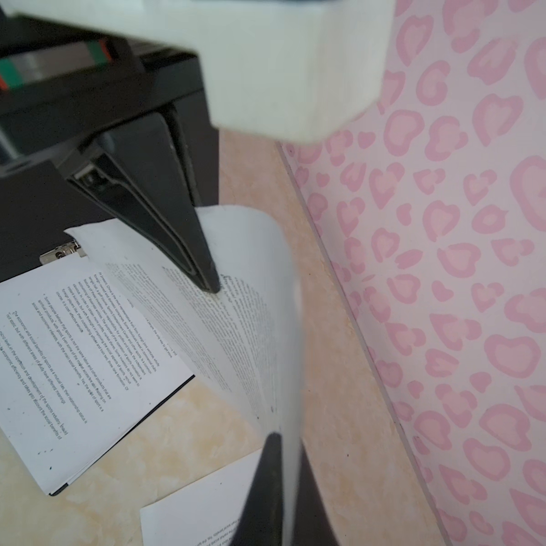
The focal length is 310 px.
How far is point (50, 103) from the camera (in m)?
0.08
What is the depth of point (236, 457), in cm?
42.8
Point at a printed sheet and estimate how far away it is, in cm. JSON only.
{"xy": [60, 360], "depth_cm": 35.0}
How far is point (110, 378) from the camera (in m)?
0.37
